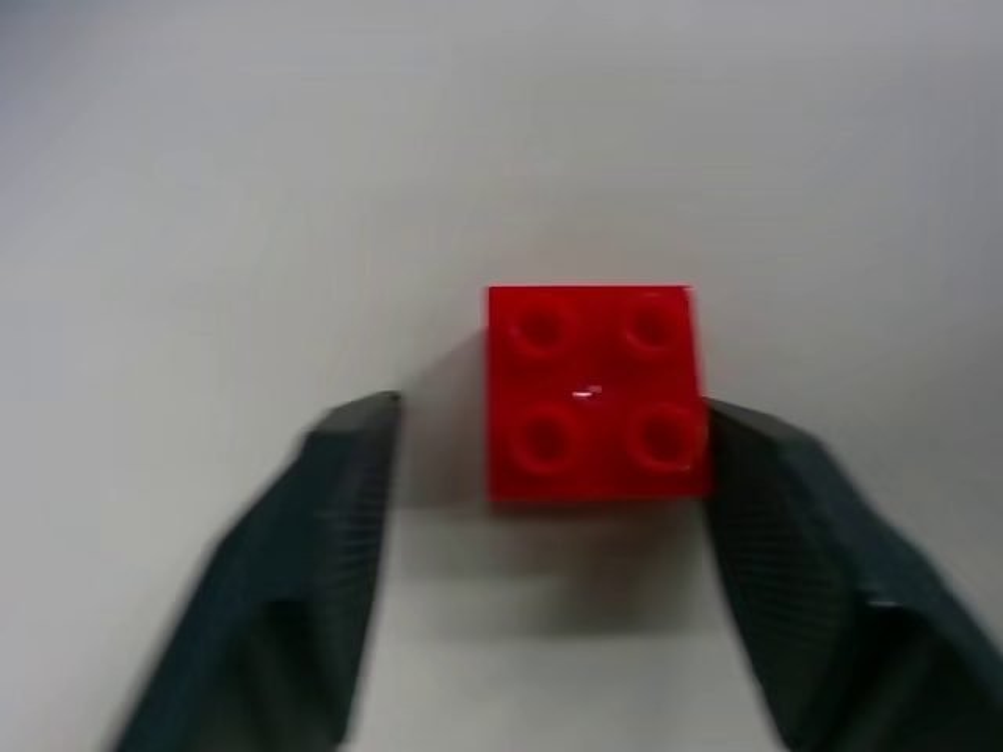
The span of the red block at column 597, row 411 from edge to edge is 3 cm.
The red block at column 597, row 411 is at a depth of 9 cm.
